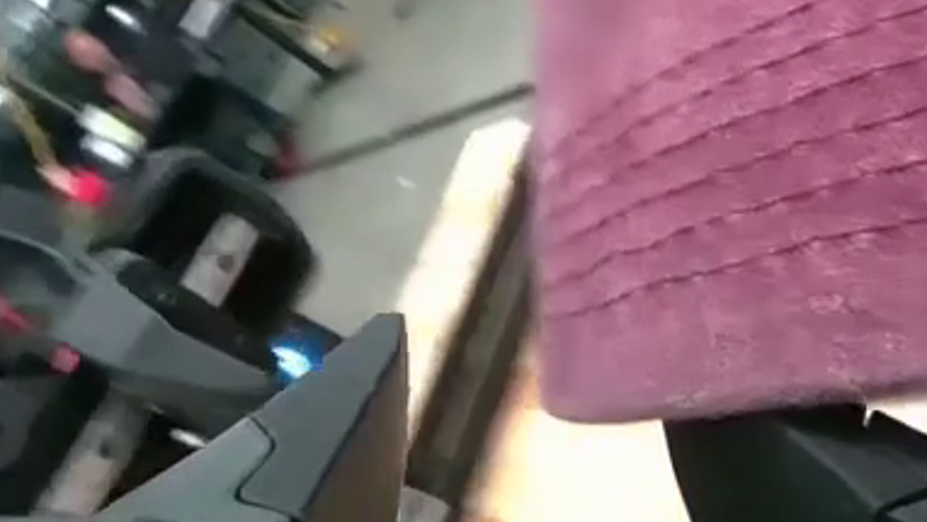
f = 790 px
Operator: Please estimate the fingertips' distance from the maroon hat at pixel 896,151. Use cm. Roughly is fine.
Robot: 5 centimeters
